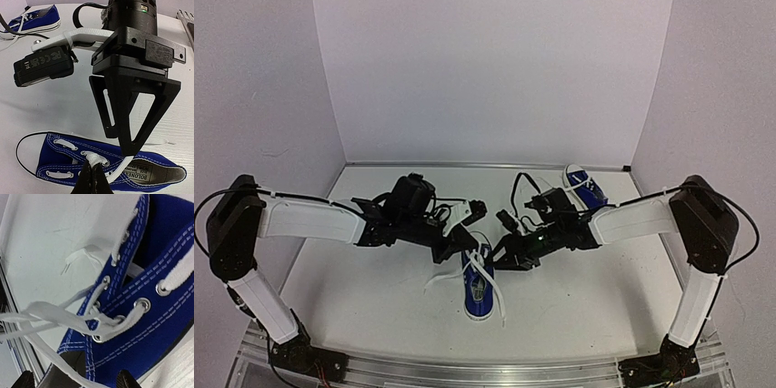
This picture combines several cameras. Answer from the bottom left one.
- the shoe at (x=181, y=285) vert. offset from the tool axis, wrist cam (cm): up by 4.2
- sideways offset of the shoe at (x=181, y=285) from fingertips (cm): right by 5.6
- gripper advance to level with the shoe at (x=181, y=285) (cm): 2.4
